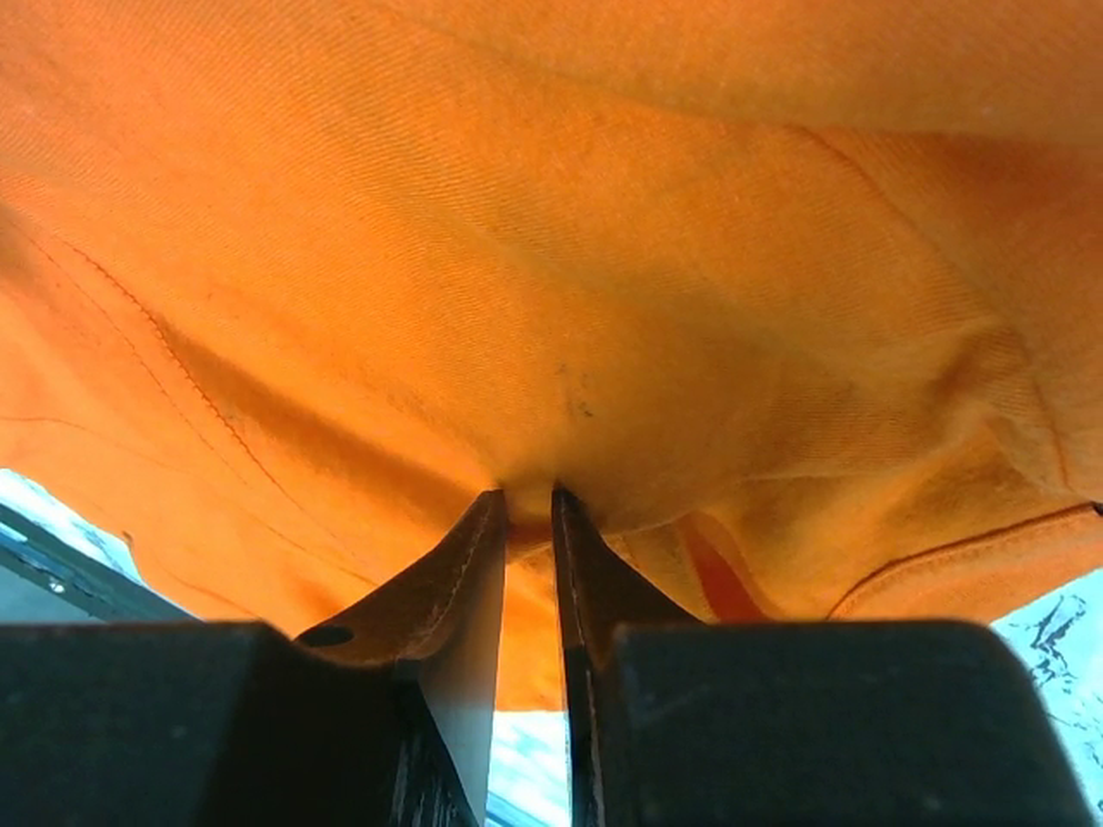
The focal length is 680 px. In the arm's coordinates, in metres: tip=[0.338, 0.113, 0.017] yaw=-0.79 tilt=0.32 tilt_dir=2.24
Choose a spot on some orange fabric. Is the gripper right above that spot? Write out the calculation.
Orange fabric: at (745, 271)
Spot straight below the gripper: (528, 506)
Error right in the image ≈ 0.033 m
Error up in the image ≈ 0.073 m
Image right, in the arm's axes = (cos(yaw), sin(yaw)) = (cos(-0.79), sin(-0.79)) = (0.704, -0.710)
Image up, in the arm's axes = (-sin(yaw), cos(yaw)) = (0.710, 0.704)
Move = error right · image right + error up · image up = 0.033 · (0.704, -0.710) + 0.073 · (0.710, 0.704) = (0.075, 0.028) m
Target = tip + move = (0.338, 0.113) + (0.075, 0.028) = (0.413, 0.141) m
Distance to move = √(0.075² + 0.028²) = 0.080 m
Lined up (within 0.02 m)? 0.080 ≥ 0.02, so no
